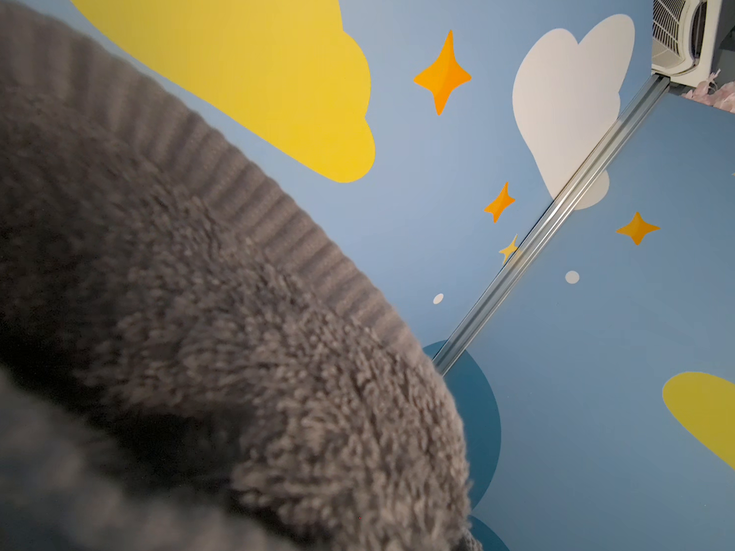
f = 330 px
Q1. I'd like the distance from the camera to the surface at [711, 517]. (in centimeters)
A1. 43.1

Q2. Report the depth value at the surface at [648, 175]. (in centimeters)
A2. 58.2

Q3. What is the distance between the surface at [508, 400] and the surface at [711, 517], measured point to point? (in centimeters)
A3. 34.2

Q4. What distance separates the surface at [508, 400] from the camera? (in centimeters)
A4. 67.8

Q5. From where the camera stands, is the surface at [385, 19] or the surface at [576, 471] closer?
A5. surface at [385, 19]

